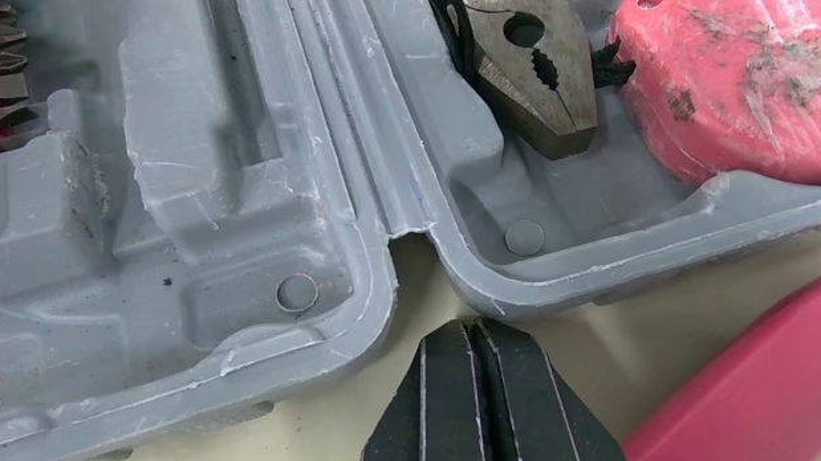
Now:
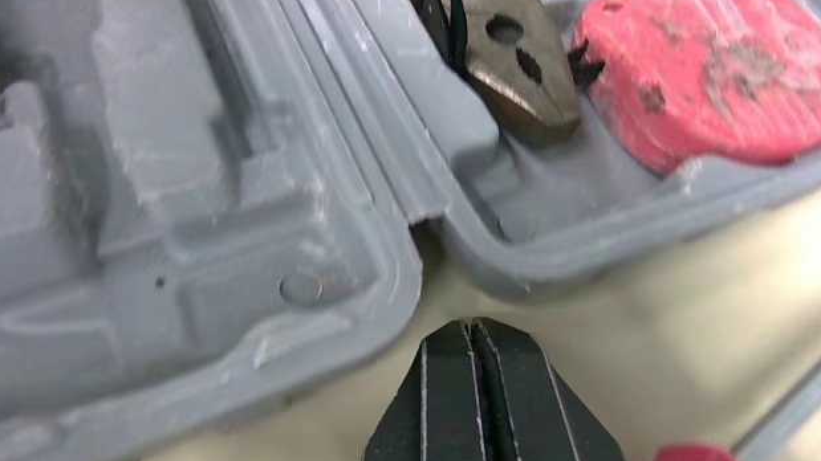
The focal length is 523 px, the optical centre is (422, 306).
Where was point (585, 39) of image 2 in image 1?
[617, 36]
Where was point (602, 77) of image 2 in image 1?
[633, 79]
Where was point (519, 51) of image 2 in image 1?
[536, 53]
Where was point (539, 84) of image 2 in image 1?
[553, 89]
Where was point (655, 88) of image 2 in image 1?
[685, 94]
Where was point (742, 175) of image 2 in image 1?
[775, 195]
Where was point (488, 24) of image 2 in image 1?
[507, 24]
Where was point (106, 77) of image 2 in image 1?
[128, 87]
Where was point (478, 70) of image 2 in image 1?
[489, 75]
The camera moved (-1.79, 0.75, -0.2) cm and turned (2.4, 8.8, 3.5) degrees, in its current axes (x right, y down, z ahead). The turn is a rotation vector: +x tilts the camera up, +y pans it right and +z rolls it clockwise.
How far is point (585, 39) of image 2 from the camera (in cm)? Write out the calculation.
In image 1: (617, 36)
Lens distortion: small
With the camera's turn undone = (617, 36) rotated by (-2.4, -8.8, -3.5) degrees = (512, 65)
Shift in x = 512 - 585 = -73 px
Pixels from centre = 512 - 422 = 90 px
Depth = (focal length * move right - pixels from centre * move ahead) / shift = (523 * (-1.79) - 90 * (-0.2)) / (-73) = (-936.17 - (-18)) / (-73) = -918.17 / (-73) = 12.6 cm
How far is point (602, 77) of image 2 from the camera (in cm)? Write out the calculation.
In image 1: (633, 79)
Lens distortion: small
With the camera's turn undone = (633, 79) rotated by (-2.4, -8.8, -3.5) degrees = (529, 105)
Shift in x = 529 - 602 = -73 px
Pixels from centre = 529 - 422 = 107 px
Depth = (focal length * move right - pixels from centre * move ahead) / shift = (523 * (-1.79) - 107 * (-0.2)) / (-73) = (-936.17 - (-21.4)) / (-73) = -914.77 / (-73) = 12.5 cm
